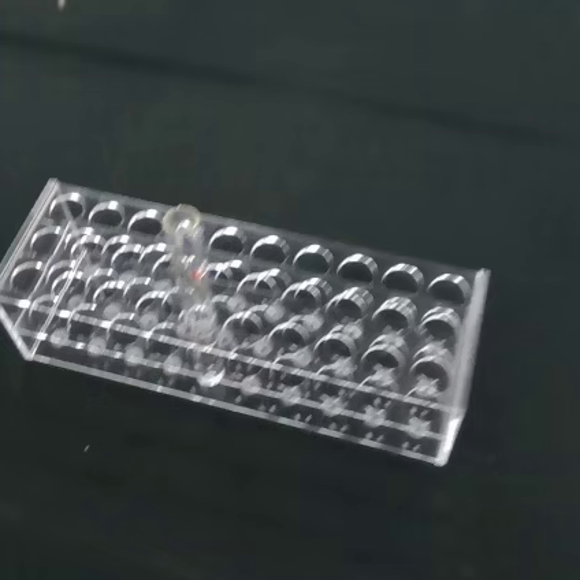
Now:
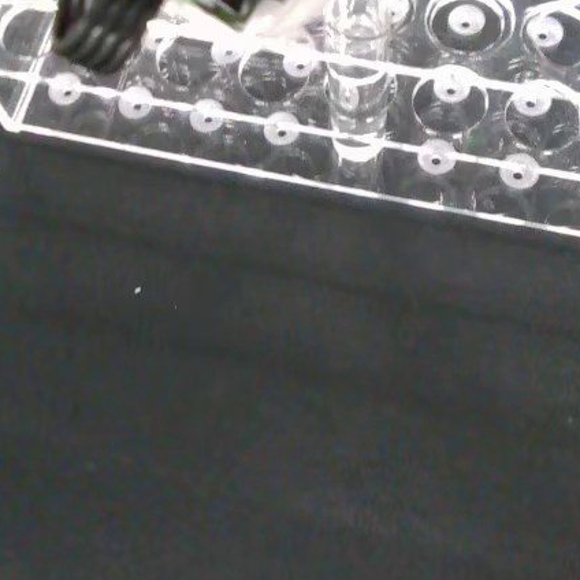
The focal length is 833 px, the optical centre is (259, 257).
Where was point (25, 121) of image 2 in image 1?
[35, 354]
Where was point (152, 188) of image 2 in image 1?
[101, 393]
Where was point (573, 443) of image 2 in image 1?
[301, 539]
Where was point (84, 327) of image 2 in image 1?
[56, 468]
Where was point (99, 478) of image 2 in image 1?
[56, 549]
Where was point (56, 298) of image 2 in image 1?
[43, 451]
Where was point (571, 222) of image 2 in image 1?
[316, 423]
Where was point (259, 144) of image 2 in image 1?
[159, 373]
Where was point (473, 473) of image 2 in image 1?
[249, 553]
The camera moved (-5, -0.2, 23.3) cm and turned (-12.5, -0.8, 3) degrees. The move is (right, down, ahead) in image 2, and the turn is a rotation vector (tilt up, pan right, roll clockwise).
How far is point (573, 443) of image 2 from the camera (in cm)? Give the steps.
Same point in image 1: (301, 539)
Lens distortion: small
Corrected for the turn = (301, 539) rotated by (12.5, 0.8, -3) degrees = (320, 345)
Disparity in x = 320 - 573 = -253 px
Pixels from centre = 320 - 259 = 61 px
Depth = (focal length * move right - pixels from centre * move ahead) / disparity = (833 * (-5) - 61 * 23.3) / (-253) = (-4165 - 1421.3) / (-253) = -5586.3 / (-253) = 22.1 cm
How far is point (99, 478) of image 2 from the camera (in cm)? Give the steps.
Same point in image 1: (56, 549)
Lens distortion: small
Corrected for the turn = (56, 549) rotated by (12.5, 0.8, -3) degrees = (88, 365)
Disparity in y = 365 - 478 = -113 px
Pixels from centre = 365 - 257 = 108 px
Depth = (focal length * move down - pixels from centre * move ahead) / disparity = (833 * (-0.2) - 108 * 23.3) / (-113) = (-166.6 - 2516.4) / (-113) = -2683 / (-113) = 23.7 cm
